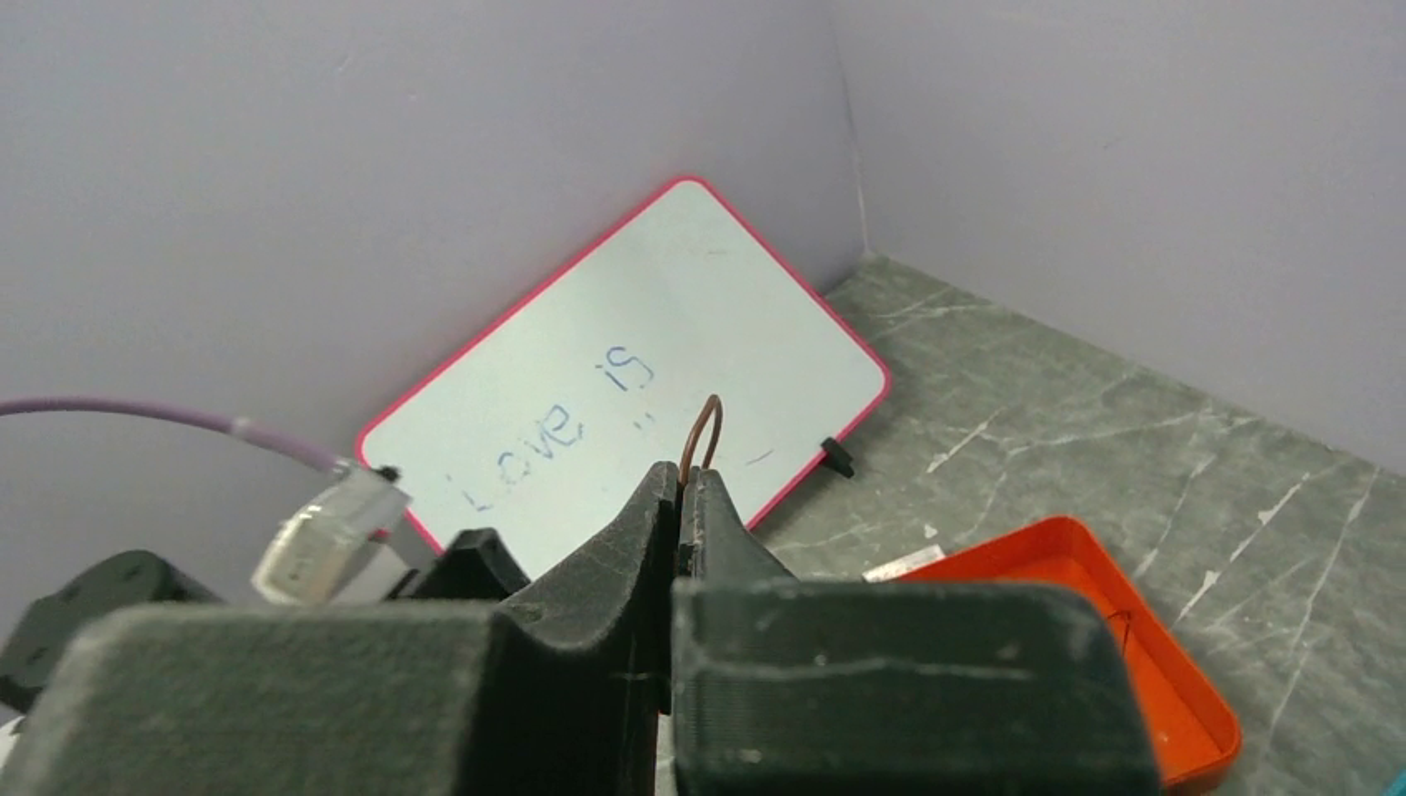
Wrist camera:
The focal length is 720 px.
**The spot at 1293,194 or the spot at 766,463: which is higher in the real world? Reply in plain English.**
It's the spot at 1293,194.

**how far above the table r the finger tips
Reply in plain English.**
The tips are 448 mm up.

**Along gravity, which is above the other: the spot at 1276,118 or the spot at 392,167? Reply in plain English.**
It's the spot at 392,167.

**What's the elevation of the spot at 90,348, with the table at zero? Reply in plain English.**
It's 368 mm up.

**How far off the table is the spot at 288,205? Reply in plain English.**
It's 386 mm up.

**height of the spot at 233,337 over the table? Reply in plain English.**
Its height is 322 mm.

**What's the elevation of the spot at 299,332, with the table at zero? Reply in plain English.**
Its height is 298 mm.

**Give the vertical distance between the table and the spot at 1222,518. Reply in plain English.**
Its height is 0 mm.

